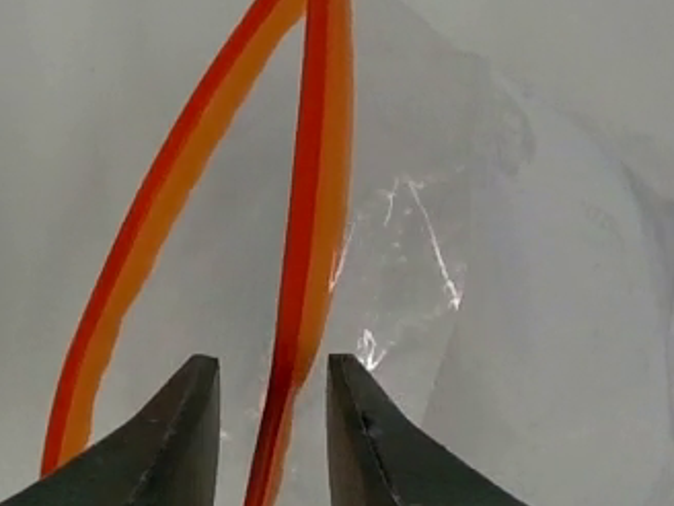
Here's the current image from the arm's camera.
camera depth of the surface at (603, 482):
0.341 meters
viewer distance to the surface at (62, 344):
0.305 meters
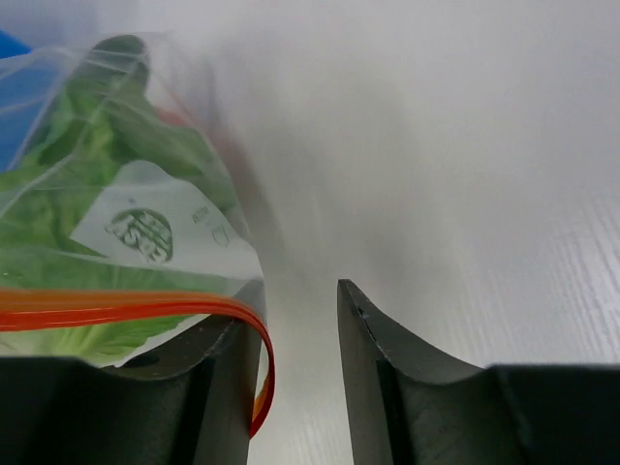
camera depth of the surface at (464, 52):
0.223 meters
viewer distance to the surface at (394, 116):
0.239 meters
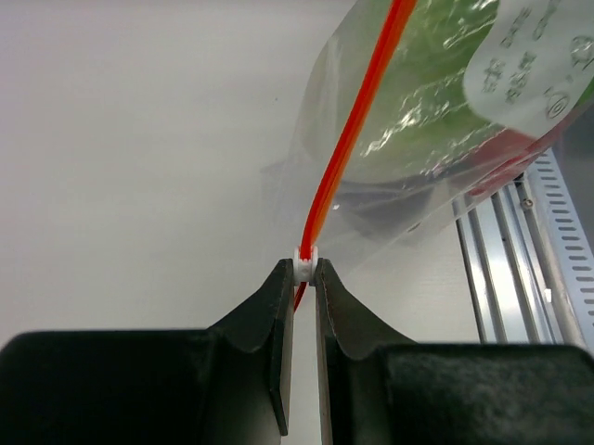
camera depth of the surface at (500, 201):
0.394 meters
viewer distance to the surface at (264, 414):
0.066 meters
